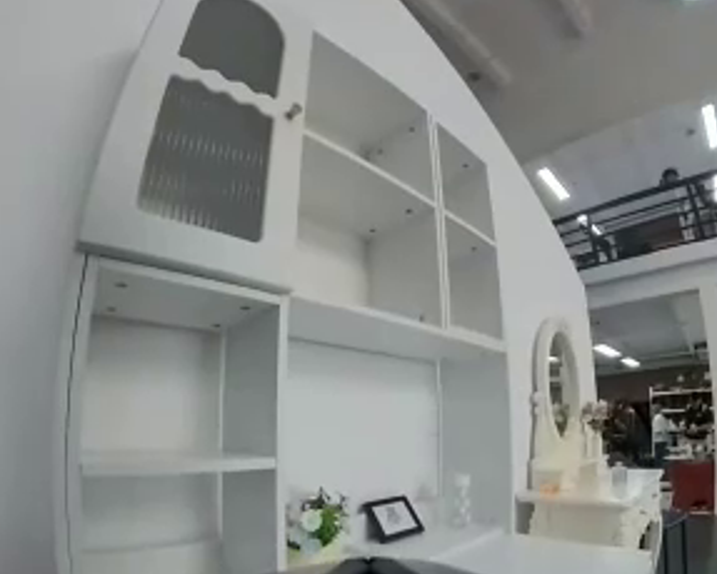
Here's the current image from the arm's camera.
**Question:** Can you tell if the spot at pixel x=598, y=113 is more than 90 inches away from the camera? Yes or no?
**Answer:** yes

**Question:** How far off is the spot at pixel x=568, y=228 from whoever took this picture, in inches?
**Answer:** Roughly 205.1 inches.

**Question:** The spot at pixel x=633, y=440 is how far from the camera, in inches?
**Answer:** I'd estimate 159.7 inches.

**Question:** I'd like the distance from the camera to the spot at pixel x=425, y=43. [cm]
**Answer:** I'd estimate 185.1 centimetres.

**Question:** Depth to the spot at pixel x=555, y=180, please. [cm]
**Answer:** I'd estimate 531.9 centimetres.

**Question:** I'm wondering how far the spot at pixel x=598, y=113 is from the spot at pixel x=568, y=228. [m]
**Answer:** It comes to 1.689 metres.

